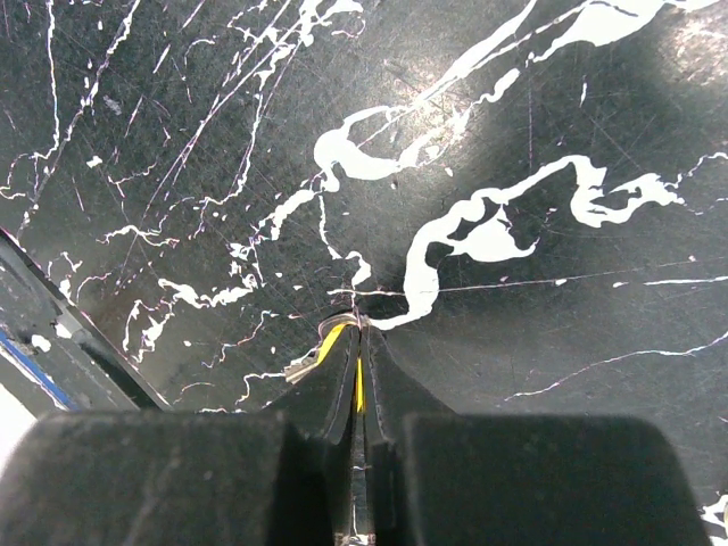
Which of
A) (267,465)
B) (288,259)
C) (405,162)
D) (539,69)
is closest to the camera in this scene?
(267,465)

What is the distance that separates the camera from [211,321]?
0.19 metres

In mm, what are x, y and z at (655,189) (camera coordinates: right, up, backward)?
(69, 21, -105)

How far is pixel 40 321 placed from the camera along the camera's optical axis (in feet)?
0.86

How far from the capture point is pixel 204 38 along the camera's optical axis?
0.431 ft

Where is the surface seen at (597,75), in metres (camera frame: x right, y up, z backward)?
(0.052, 0.045, -0.099)

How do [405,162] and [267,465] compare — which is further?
[405,162]

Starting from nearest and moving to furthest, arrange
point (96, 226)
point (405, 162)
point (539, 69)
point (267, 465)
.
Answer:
point (267, 465) → point (539, 69) → point (405, 162) → point (96, 226)

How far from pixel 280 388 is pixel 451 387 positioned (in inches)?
3.09

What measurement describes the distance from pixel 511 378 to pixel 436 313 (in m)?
0.03

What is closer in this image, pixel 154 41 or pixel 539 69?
pixel 539 69

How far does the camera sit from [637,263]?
0.12 meters

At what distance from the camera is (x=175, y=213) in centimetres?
17.0

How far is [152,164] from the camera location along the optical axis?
0.16 meters

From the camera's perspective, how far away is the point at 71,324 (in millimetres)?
255

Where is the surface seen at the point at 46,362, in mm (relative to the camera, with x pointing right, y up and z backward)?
(-205, -55, -284)

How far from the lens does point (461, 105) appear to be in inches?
4.45

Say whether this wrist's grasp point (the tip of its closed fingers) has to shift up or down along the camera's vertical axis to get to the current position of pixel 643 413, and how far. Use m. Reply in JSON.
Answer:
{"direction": "down", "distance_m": 0.022}

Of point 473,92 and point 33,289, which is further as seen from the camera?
point 33,289

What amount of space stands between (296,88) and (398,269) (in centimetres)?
6.2

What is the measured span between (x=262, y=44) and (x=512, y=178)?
7.9 centimetres

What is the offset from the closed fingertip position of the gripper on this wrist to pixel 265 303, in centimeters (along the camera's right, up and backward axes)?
(-3.7, 1.0, -2.6)

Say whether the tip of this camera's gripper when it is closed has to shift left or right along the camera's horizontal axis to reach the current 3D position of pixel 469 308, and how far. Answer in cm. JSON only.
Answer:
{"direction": "right", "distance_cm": 3.4}

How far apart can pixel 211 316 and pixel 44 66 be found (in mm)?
111

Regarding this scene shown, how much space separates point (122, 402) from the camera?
27.2 cm

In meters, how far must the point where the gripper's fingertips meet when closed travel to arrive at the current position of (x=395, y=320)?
0.01

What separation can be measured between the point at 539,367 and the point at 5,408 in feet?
1.30
